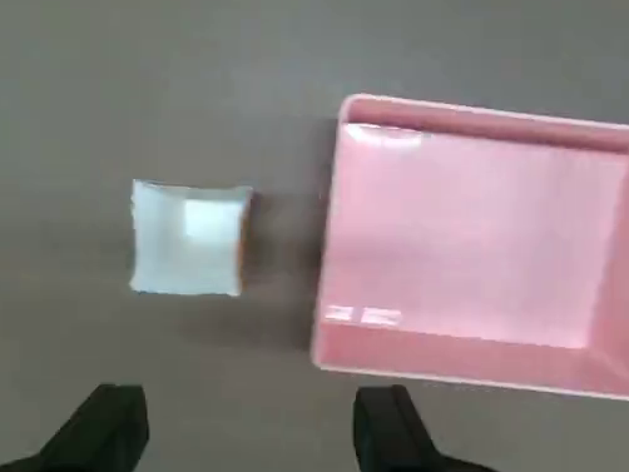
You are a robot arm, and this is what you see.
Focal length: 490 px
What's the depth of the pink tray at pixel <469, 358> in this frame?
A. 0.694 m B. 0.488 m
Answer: B.
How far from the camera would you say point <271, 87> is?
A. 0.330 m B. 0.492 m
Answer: B.
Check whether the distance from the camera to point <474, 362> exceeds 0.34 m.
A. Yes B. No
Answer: A.
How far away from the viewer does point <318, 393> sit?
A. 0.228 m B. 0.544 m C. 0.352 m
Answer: B.
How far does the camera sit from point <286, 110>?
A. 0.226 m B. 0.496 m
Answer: B.
